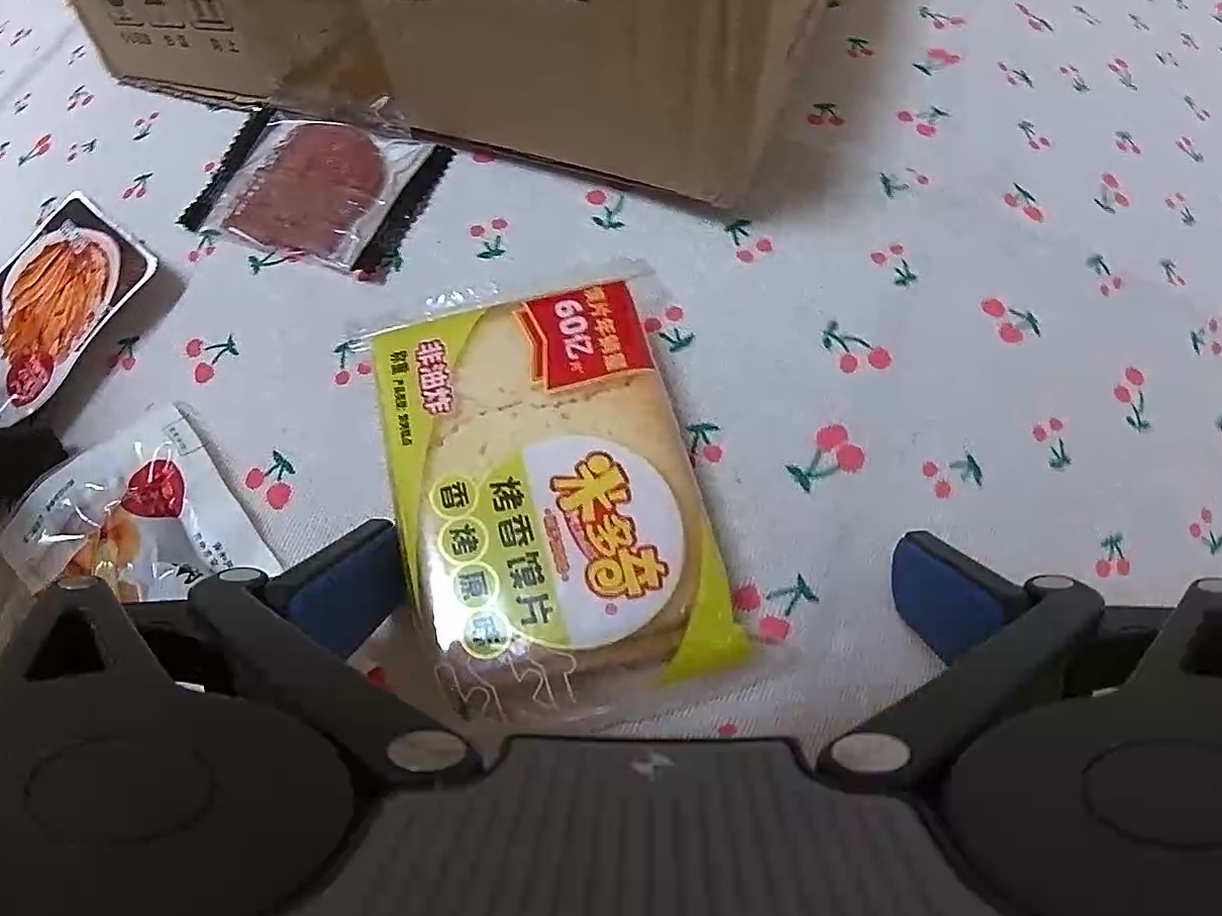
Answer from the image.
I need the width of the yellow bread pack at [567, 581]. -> about 5.7 cm
